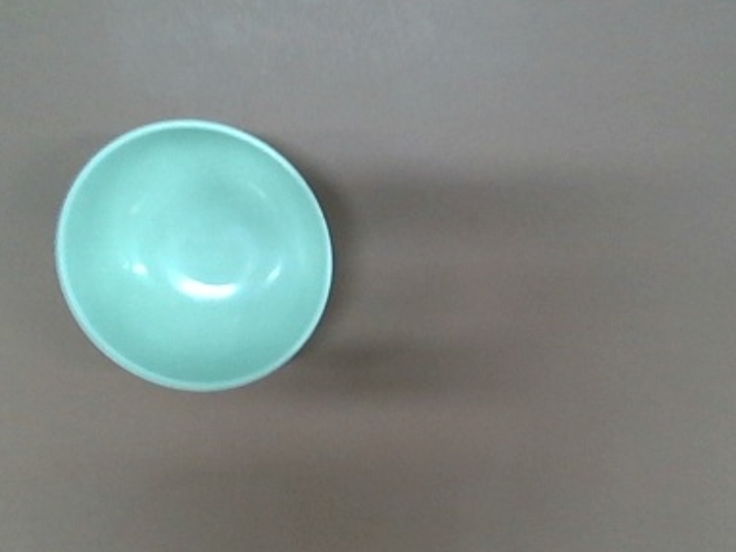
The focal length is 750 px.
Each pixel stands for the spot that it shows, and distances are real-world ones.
What is the direct line distance between the spot at (423, 149) and the spot at (104, 474)?

The distance is about 27.4 centimeters.

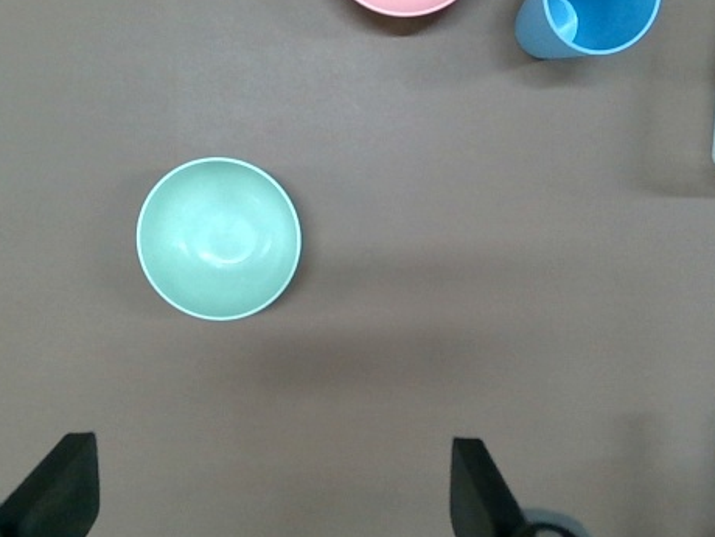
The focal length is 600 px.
What is the direct line distance between the spot at (655, 450) and the spot at (48, 382)?

The distance is about 57.8 centimeters.

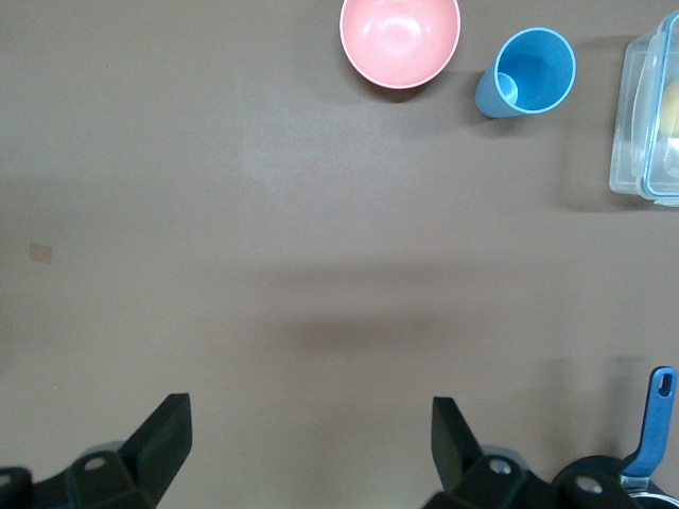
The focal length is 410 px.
What is the direct line distance between the spot at (628, 429) and the spot at (245, 466)?

The distance is about 55.8 centimeters.

